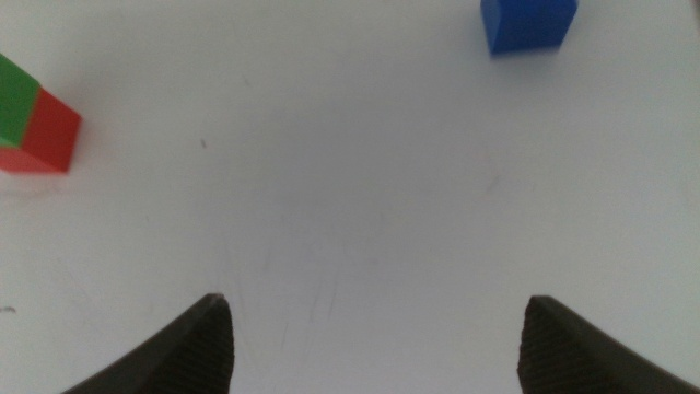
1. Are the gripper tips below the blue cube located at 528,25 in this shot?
yes
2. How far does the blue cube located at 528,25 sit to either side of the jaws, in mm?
114 mm right
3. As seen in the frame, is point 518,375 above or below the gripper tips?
below
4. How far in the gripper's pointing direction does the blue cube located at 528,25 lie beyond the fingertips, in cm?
26.0 cm
